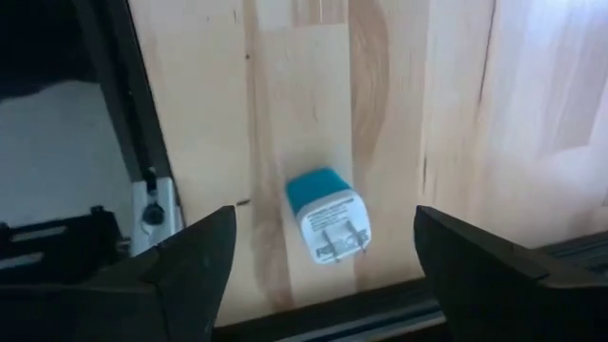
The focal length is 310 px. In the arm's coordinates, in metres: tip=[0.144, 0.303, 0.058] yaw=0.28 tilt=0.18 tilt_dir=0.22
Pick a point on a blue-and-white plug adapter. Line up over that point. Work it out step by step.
Blue-and-white plug adapter: at (328, 205)
Where the gripper would land: (299, 161)
Gap right in the picture ≈ 0.007 m
Gap up in the picture ≈ -0.009 m
Picture right, in the arm's axes = (cos(yaw), sin(yaw)) = (cos(0.28), sin(0.28)) = (0.961, 0.276)
Picture up, in the arm's axes = (-sin(yaw), cos(yaw)) = (-0.276, 0.961)
Move = gap right · picture right + gap up · picture up = 0.007 · (0.961, 0.276) + (-0.009) · (-0.276, 0.961) = (0.009, -0.007) m
Target = tip + move = (0.144, 0.303) + (0.009, -0.007) = (0.153, 0.296) m
Length of the move = √(0.009² + (-0.007)²) = 0.011 m
Lined up before the move (within 0.02 m)? 0.011 < 0.02, so yes
